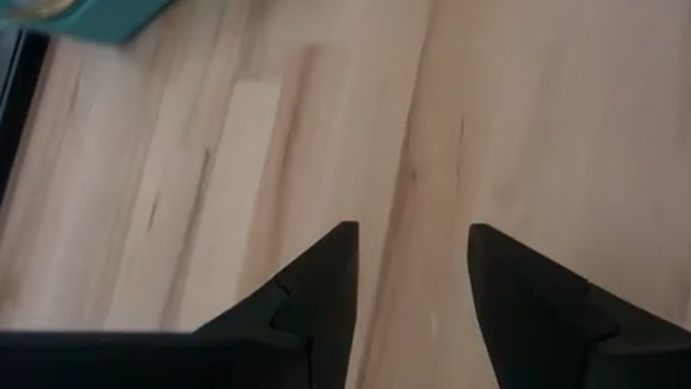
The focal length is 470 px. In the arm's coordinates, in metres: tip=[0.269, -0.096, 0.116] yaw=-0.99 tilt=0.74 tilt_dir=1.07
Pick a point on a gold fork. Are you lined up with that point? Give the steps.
Gold fork: pixel (45, 6)
Going straight down, the gripper lands at: (506, 279)
Gap right in the picture ~ -0.304 m
Gap up in the picture ~ 0.198 m
Picture right, in the arm's axes = (cos(yaw), sin(yaw)) = (cos(-0.99), sin(-0.99)) = (0.549, -0.836)
Picture up, in the arm's axes = (-sin(yaw), cos(yaw)) = (0.836, 0.549)
Move = gap right * picture right + gap up * picture up = -0.304 * (0.549, -0.836) + 0.198 * (0.836, 0.549) = (-0.001, 0.363) m
Goal = tip + move = (0.269, -0.096) + (-0.001, 0.363) = (0.268, 0.267) m
Distance to move = sqrt((-0.001)**2 + 0.363**2) = 0.363 m
Lined up (within 0.02 m)? 0.363 >= 0.02, so no
